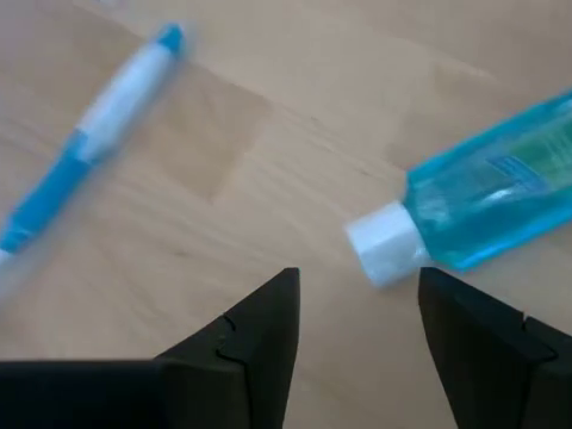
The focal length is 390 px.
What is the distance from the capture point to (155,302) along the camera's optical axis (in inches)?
6.23

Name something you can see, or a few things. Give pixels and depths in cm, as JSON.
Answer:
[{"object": "blue bottle", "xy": [524, 179], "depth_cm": 11.2}]

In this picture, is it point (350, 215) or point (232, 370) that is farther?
point (350, 215)

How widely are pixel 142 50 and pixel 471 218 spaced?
165 millimetres

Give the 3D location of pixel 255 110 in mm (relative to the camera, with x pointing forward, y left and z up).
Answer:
(164, 12, 44)

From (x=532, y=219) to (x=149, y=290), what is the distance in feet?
0.468

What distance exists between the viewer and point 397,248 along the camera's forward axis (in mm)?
124

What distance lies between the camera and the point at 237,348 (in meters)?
0.063

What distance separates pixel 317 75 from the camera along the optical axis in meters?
0.159

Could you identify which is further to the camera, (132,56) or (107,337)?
(132,56)

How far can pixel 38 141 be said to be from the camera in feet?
0.639

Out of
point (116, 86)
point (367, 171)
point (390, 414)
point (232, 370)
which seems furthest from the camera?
point (116, 86)

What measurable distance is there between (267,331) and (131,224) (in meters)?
0.119

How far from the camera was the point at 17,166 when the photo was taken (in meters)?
0.195

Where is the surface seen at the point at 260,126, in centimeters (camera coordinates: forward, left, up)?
(16.2, 1.0, 3.6)

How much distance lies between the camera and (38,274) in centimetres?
17.7

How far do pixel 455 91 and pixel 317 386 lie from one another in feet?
0.393

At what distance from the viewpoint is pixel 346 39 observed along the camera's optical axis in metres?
0.159
